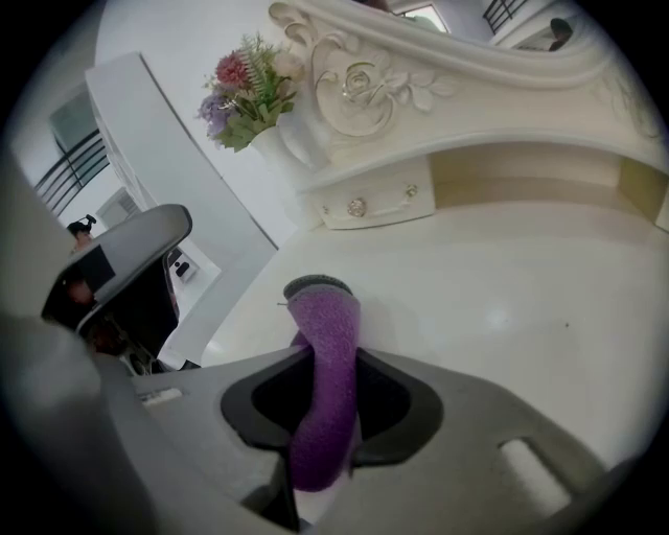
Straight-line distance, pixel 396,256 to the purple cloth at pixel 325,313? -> Estimated: 10.5 cm.
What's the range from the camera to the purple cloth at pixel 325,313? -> The depth is 10.2 cm.
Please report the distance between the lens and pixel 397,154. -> It's 12.5 cm away.
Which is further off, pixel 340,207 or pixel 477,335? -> Pixel 340,207 is the more distant one.
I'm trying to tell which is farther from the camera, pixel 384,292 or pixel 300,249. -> pixel 300,249
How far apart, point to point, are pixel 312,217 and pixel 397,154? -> It comes to 20.0 cm.
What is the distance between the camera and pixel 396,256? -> Looks like 16.4 cm.
